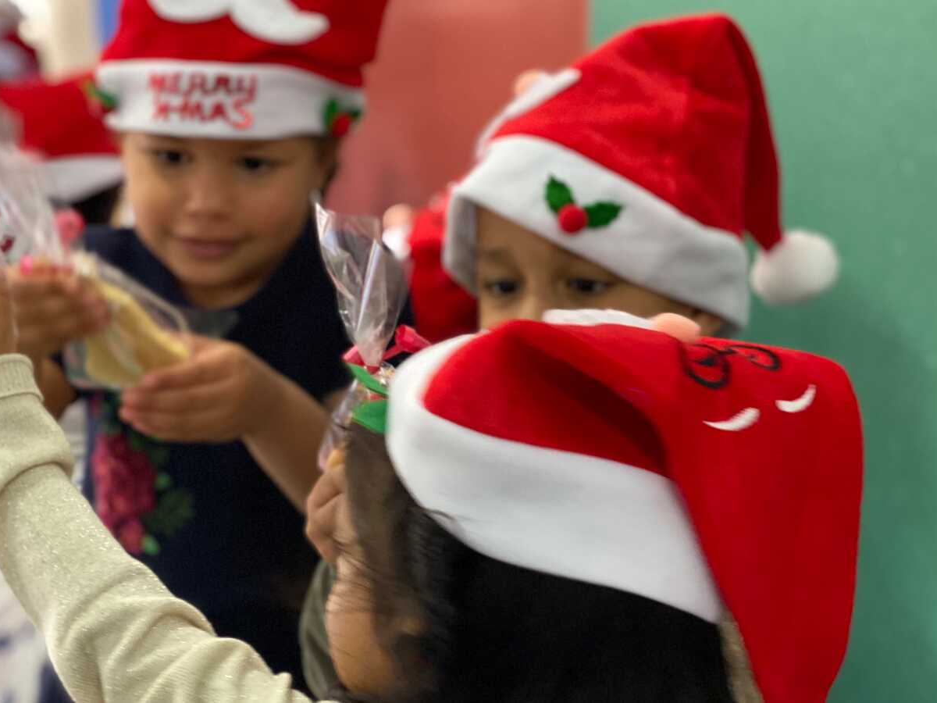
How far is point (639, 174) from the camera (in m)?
0.81
